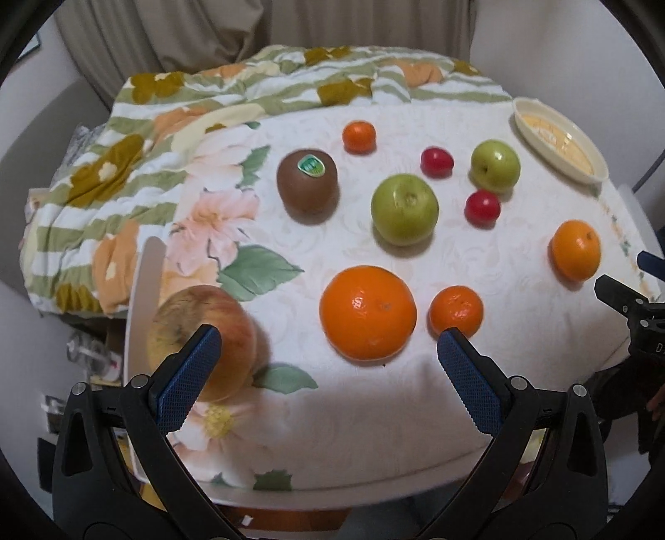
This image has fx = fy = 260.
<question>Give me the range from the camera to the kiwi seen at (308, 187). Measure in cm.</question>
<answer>19.3cm</answer>
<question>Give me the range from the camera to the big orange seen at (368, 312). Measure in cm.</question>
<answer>13.1cm</answer>
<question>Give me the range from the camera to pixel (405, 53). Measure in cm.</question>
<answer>91.0cm</answer>
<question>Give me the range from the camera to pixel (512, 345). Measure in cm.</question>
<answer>15.0cm</answer>
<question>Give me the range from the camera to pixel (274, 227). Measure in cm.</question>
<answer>21.7cm</answer>
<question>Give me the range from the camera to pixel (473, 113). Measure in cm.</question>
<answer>30.5cm</answer>
